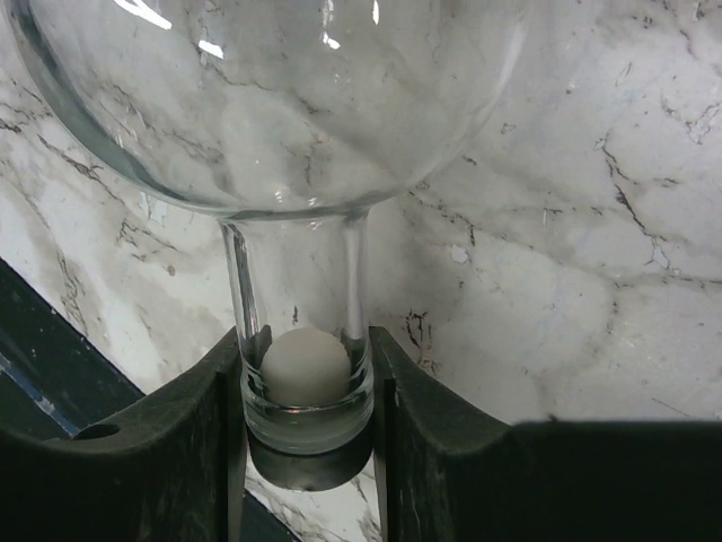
Identify whichever of pixel x=408, y=204 and pixel x=526, y=87 lies farther from the camera.

pixel x=408, y=204

Find the depth of pixel x=612, y=114. A rough figure will do.

around 5 inches

Tell me if pixel x=579, y=242 is beyond 2.1 inches from the camera. True or false?

true

What's the camera's distance to pixel x=646, y=47? A rough figure will do.

around 4 inches

I need to know: is pixel x=397, y=409 over 1.8 inches from the camera? True or false?

true

Please tell me the depth of pixel x=226, y=263 as seen from the camera. A rough figure will do.

around 7 inches

what is distance between pixel x=226, y=263 and pixel x=408, y=204
A rough figure will do.

around 3 inches

